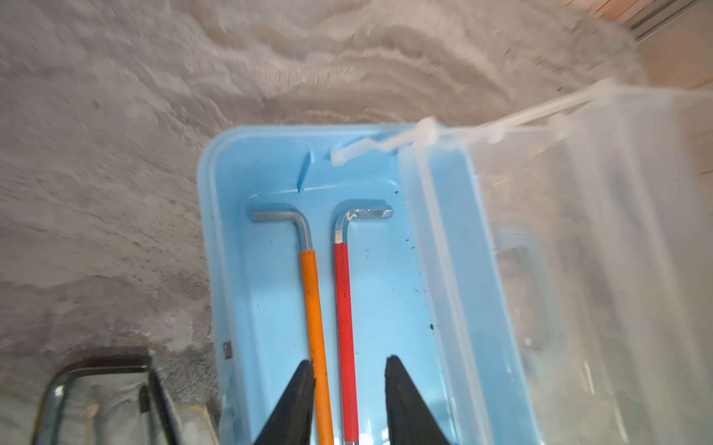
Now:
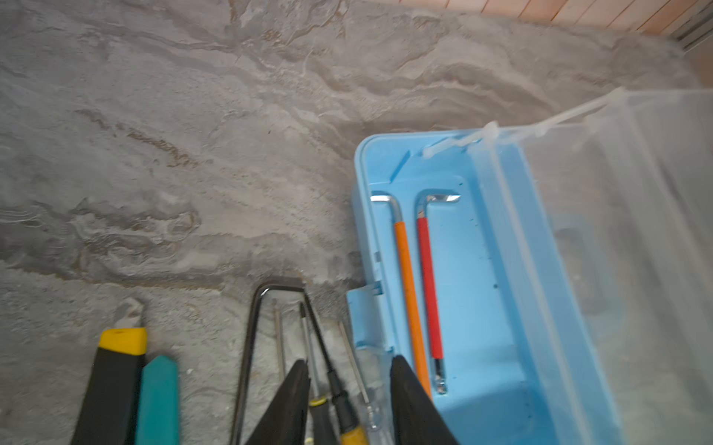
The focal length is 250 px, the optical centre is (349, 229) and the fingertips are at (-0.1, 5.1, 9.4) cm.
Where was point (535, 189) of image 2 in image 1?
[482, 209]
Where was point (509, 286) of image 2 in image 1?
[442, 331]
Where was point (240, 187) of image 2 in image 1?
[33, 200]
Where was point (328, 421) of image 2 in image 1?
out of view
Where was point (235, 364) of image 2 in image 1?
out of view
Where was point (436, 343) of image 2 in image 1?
[350, 420]
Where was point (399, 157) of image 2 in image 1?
[297, 159]
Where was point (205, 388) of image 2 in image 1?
out of view
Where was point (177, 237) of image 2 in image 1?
out of view
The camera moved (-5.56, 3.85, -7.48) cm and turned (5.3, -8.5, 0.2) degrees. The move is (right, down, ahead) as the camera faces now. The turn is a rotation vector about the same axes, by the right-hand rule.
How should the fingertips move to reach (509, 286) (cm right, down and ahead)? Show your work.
Same point in image 1: (442, 331)
Lens distortion: small
Without the rotation = (442, 331) rotated by (-5.3, 8.5, -0.2) degrees = (493, 367)
Disparity in y = 367 − 286 = 81 px
Pixels from centre = 367 − 229 = 138 px
Depth = (focal length × move down − pixels from centre × move ahead) ÷ disparity = (250 × 3.85 − 138 × (-7.48)) ÷ 81 = (962.5 − (-1032.24)) ÷ 81 = 1994.74 ÷ 81 = 24.6 cm
Right of the camera ≈ 15.8 cm
Down from the camera ≈ 5.2 cm
Offset = (right, down, depth) − fingertips = (15.8, 5.2, 24.6) − (-0.1, 5.1, 9.4) = (15.9, 0.1, 15.2) cm
Between the fingers? no
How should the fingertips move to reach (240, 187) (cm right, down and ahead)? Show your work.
Same point in image 1: (33, 200)
Lens distortion: small
Without the rotation = (33, 200) rotated by (-5.3, 8.5, -0.2) degrees = (116, 227)
Disparity in x = 116 − 240 = -124 px
Pixels from centre = 116 − 349 = -233 px
Depth = (focal length × move right − pixels from centre × move ahead) ÷ disparity = (250 × (-5.56) − (-233) × (-7.48)) ÷ (-124) = (-1390 − 1742.84) ÷ (-124) = -3132.84 ÷ (-124) = 25.3 cm
Right of the camera ≈ -10.9 cm
Down from the camera ≈ -3.9 cm
Offset = (right, down, depth) − fingertips = (-10.9, -3.9, 25.3) − (-0.1, 5.1, 9.4) = (-10.8, -9.0, 15.9) cm
Between the fingers? no
